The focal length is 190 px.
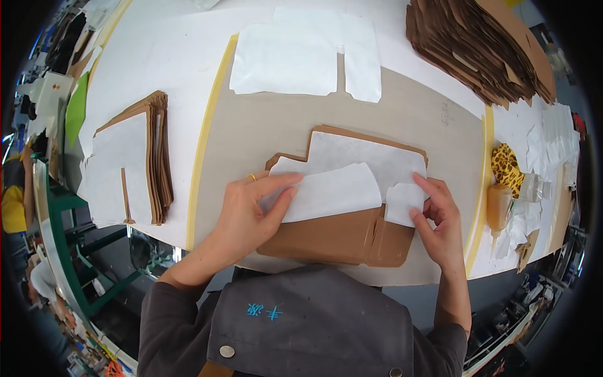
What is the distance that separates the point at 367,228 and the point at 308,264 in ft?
0.338

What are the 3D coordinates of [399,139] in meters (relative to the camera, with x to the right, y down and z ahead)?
(0.158, -0.070, 0.265)

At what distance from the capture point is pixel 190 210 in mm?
271

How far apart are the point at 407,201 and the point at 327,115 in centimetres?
17.1

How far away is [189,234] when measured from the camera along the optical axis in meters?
0.273

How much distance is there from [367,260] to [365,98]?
0.249 meters

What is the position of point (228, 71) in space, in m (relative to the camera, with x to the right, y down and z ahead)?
(-0.109, -0.179, 0.253)

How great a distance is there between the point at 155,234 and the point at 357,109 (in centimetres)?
40.3

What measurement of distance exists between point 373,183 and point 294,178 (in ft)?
0.330

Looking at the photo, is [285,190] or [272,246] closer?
[285,190]

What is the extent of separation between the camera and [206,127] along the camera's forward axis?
262 millimetres

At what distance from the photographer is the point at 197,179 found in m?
0.267

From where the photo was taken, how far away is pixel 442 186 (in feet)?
0.728

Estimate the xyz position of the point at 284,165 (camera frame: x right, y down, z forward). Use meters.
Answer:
(-0.016, -0.023, 0.240)

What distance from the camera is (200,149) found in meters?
0.265

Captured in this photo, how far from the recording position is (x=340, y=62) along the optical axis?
0.252 m

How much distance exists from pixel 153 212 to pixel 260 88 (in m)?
0.253

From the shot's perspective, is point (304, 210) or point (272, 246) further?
point (272, 246)

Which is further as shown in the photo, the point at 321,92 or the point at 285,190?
the point at 321,92

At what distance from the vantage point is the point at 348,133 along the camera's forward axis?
0.870ft

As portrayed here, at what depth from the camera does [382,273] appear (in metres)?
0.278
